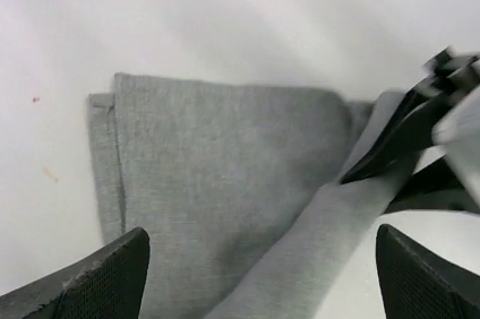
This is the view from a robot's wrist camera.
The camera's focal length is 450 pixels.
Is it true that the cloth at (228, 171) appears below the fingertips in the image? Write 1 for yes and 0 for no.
0

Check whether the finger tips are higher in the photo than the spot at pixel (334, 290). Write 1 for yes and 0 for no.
1

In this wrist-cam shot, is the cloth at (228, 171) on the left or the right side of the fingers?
Left

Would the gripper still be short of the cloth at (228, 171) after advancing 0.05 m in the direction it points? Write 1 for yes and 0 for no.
1

